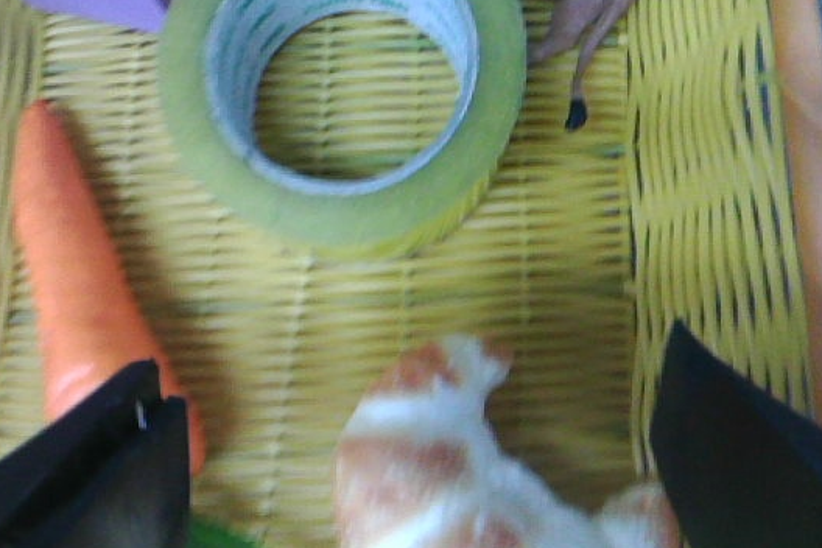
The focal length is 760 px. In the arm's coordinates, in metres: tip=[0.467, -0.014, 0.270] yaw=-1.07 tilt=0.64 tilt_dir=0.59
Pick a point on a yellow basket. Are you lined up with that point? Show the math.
Yellow basket: at (628, 226)
Where the gripper would land if lowered straight down: (441, 415)
Error right in the picture ≈ 0.064 m
Error up in the picture ≈ 0.062 m
Picture right, in the arm's axes = (cos(yaw), sin(yaw)) = (cos(-1.07), sin(-1.07)) = (0.480, -0.877)
Picture up, in the arm's axes = (-sin(yaw), cos(yaw)) = (0.877, 0.480)
Move = error right * picture right + error up * picture up = 0.064 * (0.480, -0.877) + 0.062 * (0.877, 0.480) = (0.085, -0.026) m
New position = tip + move = (0.467, -0.014) + (0.085, -0.026) = (0.552, -0.040) m
Distance to move = sqrt(0.085^2 + (-0.026)^2) = 0.089 m
Lined up (within 0.02 m)? 0.089 >= 0.02, so no
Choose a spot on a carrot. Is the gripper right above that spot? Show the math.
Carrot: at (95, 332)
Where the gripper would land if lowered straight down: (441, 415)
Error right in the picture ≈ -0.101 m
Error up in the picture ≈ 0.026 m
Picture right, in the arm's axes = (cos(yaw), sin(yaw)) = (cos(-1.07), sin(-1.07)) = (0.480, -0.877)
Picture up, in the arm's axes = (-sin(yaw), cos(yaw)) = (0.877, 0.480)
Move = error right * picture right + error up * picture up = -0.101 * (0.480, -0.877) + 0.026 * (0.877, 0.480) = (-0.026, 0.101) m
New position = tip + move = (0.467, -0.014) + (-0.026, 0.101) = (0.441, 0.087) m
Distance to move = sqrt((-0.026)^2 + 0.101^2) = 0.104 m
Lined up (within 0.02 m)? 0.104 >= 0.02, so no
